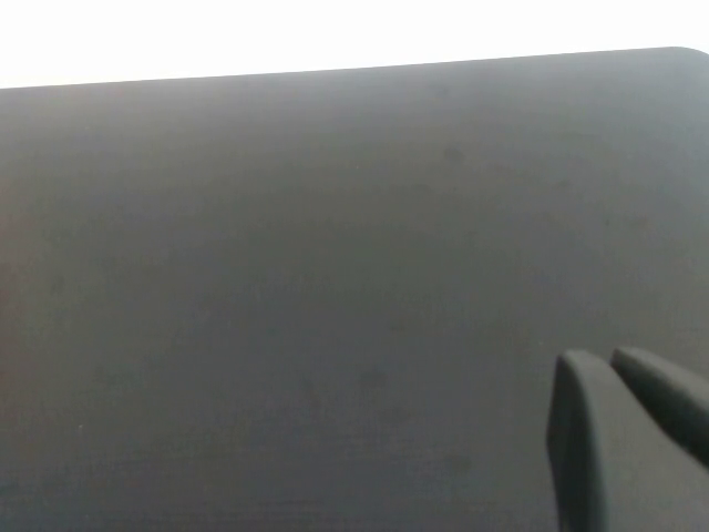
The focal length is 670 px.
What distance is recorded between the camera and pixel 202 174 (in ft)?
1.324

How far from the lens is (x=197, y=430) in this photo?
269 mm

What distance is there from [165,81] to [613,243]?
1.119 feet

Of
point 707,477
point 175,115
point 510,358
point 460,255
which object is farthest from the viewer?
point 175,115

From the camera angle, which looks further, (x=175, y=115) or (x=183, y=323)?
(x=175, y=115)

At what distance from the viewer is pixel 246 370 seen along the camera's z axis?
290 mm

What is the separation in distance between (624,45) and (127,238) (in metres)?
0.391

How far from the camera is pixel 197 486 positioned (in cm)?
25.2

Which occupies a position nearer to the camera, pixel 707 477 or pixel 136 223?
pixel 707 477

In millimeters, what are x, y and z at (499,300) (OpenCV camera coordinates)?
(72, 13, 312)

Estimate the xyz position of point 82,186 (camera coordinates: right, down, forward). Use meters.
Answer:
(-0.156, -0.052, 0.400)

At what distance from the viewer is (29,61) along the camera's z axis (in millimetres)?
504

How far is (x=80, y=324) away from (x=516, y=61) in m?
0.360

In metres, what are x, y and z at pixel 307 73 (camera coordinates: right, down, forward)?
(-0.028, -0.150, 0.501)

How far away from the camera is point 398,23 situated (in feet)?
1.609

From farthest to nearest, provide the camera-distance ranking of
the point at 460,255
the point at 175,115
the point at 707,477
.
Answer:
the point at 175,115
the point at 460,255
the point at 707,477

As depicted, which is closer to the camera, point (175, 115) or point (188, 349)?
point (188, 349)

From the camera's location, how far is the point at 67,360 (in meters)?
0.299

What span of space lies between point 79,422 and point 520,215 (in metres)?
0.237

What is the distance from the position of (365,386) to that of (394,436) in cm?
2.7

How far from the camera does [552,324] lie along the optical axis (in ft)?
0.985

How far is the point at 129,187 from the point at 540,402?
0.262 meters

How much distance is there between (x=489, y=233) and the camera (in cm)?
35.0
